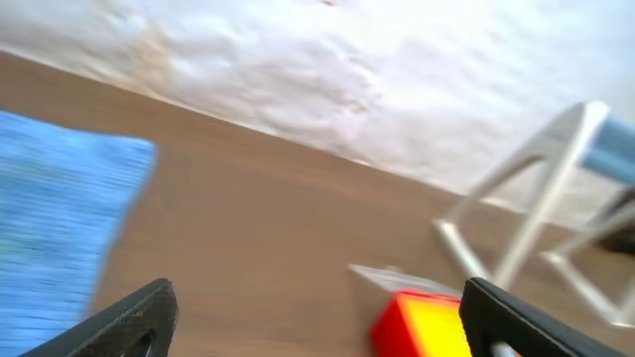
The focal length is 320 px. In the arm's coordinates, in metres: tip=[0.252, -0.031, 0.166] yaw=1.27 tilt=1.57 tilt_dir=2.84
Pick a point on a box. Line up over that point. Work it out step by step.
Box: pixel (422, 322)
Going straight down, the gripper lands: below the image
Gap right in the image ≈ 0.144 m
Gap up in the image ≈ 0.123 m
Image right, in the arm's axes = (cos(yaw), sin(yaw)) = (cos(1.27), sin(1.27)) = (0.296, 0.955)
Image up, in the arm's axes = (-sin(yaw), cos(yaw)) = (-0.955, 0.296)
Move = gap right * image right + gap up * image up = 0.144 * (0.296, 0.955) + 0.123 * (-0.955, 0.296) = (-0.075, 0.174) m
New position = tip + move = (0.252, -0.031) + (-0.075, 0.174) = (0.177, 0.143) m
Distance to move = sqrt((-0.075)^2 + 0.174^2) = 0.189 m
Already lined up (within 0.02 m)? 0.189 >= 0.02, so no
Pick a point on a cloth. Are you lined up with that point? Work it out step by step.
Cloth: pixel (50, 228)
Going straight down, the gripper lands: below the image
Gap right in the image ≈ -0.174 m
Gap up in the image ≈ 0.135 m
Image right, in the arm's axes = (cos(yaw), sin(yaw)) = (cos(1.27), sin(1.27)) = (0.296, 0.955)
Image up, in the arm's axes = (-sin(yaw), cos(yaw)) = (-0.955, 0.296)
Move = gap right * image right + gap up * image up = -0.174 * (0.296, 0.955) + 0.135 * (-0.955, 0.296) = (-0.180, -0.126) m
New position = tip + move = (0.252, -0.031) + (-0.180, -0.126) = (0.072, -0.157) m
Distance to move = sqrt((-0.180)^2 + (-0.126)^2) = 0.220 m
Lined up (within 0.02 m)? 0.220 >= 0.02, so no
